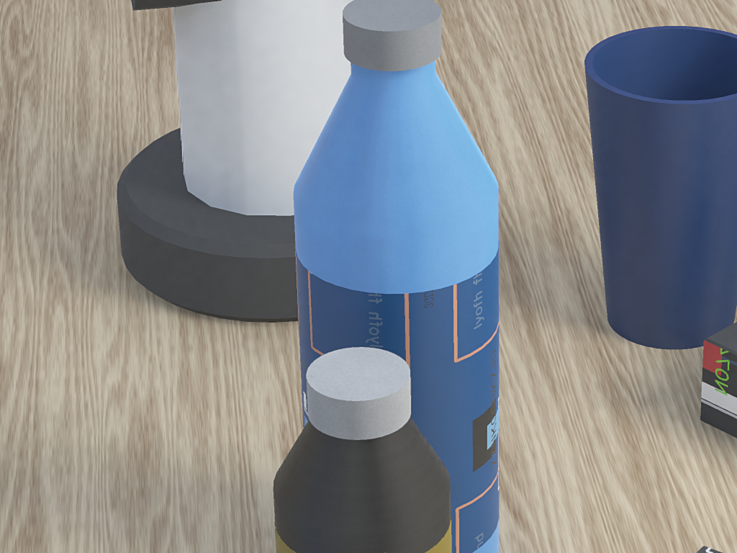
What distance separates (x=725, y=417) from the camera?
931mm

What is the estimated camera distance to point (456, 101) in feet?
3.901

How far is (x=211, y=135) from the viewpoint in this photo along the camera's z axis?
101.0 centimetres

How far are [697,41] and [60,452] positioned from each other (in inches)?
11.34

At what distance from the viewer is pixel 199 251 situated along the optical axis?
1002mm

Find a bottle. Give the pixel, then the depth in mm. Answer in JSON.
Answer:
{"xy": [408, 248], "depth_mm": 782}

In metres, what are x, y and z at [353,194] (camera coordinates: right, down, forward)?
(-0.004, -0.025, 0.782)

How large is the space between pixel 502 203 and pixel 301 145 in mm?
127

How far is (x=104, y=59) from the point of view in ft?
4.073

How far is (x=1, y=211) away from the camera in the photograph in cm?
110.4

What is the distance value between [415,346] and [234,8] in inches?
8.89

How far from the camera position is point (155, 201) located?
3.382 ft

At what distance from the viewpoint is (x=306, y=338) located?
0.819 meters

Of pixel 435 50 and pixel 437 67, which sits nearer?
pixel 435 50

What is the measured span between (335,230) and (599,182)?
211 millimetres

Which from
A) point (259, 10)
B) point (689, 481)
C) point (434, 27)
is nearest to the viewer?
point (434, 27)

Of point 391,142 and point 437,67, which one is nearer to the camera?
point 391,142

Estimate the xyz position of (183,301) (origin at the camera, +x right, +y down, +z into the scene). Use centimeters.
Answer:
(-7.3, 1.0, 101.8)
